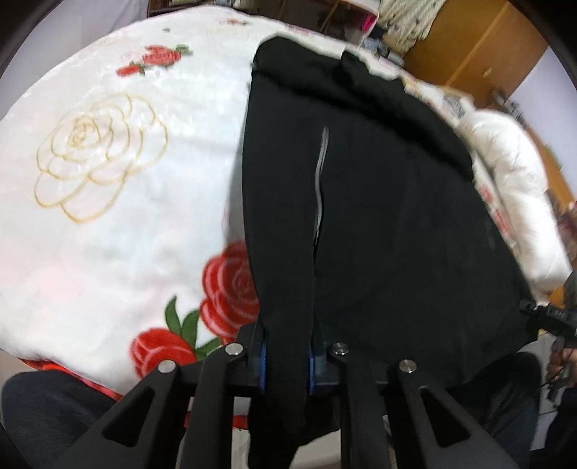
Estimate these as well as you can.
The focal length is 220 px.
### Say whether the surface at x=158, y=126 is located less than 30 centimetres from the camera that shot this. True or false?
true

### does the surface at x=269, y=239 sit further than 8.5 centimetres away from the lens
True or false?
true

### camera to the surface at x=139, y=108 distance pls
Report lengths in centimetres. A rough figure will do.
Depth: 20 centimetres.

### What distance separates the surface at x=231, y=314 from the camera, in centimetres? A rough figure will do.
I'd say 15 centimetres.

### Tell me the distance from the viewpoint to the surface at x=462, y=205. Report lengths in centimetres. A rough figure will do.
26 centimetres or so.

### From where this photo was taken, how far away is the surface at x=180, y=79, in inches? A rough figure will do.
I'd estimate 10 inches.

